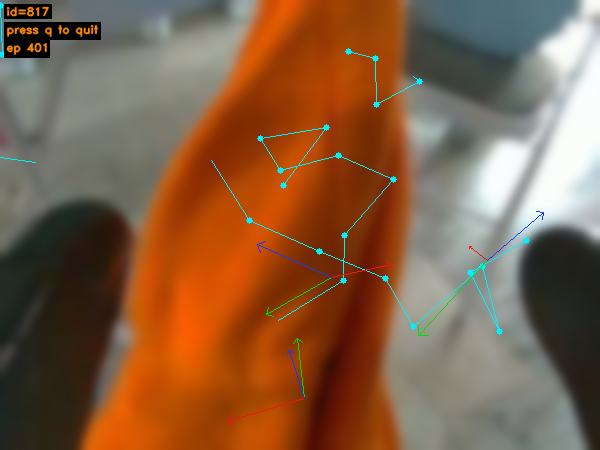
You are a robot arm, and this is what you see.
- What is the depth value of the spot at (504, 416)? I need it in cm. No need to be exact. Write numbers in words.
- one hundred two centimetres
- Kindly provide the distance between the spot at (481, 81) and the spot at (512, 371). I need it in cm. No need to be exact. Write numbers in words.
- fifty centimetres
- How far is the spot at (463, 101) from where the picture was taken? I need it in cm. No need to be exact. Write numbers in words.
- ninety-five centimetres
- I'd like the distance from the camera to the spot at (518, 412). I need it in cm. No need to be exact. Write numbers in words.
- one hundred three centimetres
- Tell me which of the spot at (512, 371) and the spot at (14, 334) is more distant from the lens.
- the spot at (512, 371)
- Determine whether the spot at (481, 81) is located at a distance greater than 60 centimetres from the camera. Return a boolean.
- true
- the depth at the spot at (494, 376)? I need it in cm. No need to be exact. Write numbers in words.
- one hundred seven centimetres
